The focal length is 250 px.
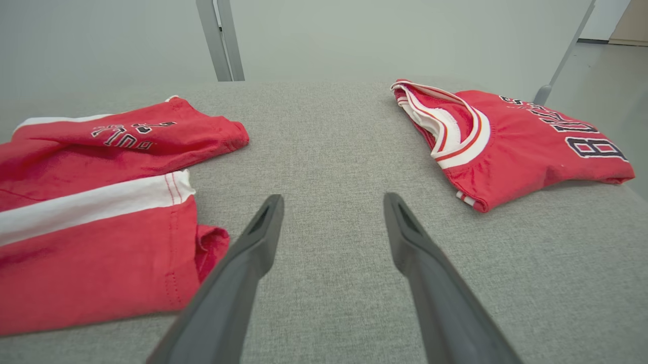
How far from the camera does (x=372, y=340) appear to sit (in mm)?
140

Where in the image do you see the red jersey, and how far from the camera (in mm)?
(531, 147), 230 mm

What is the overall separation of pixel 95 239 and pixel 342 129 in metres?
0.231

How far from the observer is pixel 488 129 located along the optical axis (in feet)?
0.801

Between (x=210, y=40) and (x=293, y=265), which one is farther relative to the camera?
(x=210, y=40)

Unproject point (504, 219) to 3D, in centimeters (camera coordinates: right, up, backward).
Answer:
(14.6, -3.1, -19.6)

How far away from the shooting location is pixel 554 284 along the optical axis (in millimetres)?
162

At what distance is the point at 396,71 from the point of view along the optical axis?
2.370 feet

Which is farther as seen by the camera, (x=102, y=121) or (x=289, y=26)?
(x=289, y=26)

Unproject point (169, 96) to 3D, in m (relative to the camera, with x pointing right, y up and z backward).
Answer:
(-0.216, 0.119, -0.348)

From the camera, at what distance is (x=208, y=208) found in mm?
194

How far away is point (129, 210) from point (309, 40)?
0.631 meters

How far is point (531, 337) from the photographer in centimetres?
14.2

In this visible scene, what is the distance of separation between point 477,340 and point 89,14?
0.911m

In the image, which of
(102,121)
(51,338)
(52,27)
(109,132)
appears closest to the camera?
(51,338)

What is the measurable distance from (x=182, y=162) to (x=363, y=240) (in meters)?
0.170

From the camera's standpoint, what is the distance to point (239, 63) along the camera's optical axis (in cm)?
68.2

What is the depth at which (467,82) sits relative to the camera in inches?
17.25
